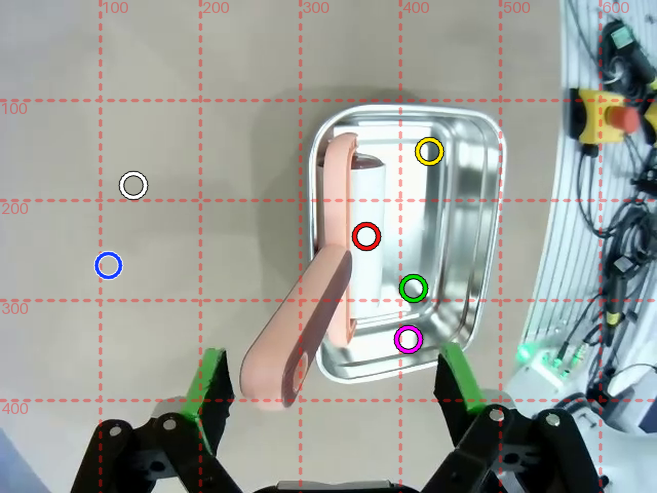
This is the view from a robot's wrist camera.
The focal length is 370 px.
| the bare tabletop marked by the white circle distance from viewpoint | 0.222m |
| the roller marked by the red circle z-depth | 0.223m |
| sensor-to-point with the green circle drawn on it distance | 0.307m |
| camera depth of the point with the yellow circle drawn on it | 0.263m |
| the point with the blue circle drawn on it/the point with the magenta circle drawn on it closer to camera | the point with the blue circle drawn on it |
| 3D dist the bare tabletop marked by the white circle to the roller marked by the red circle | 0.156m |
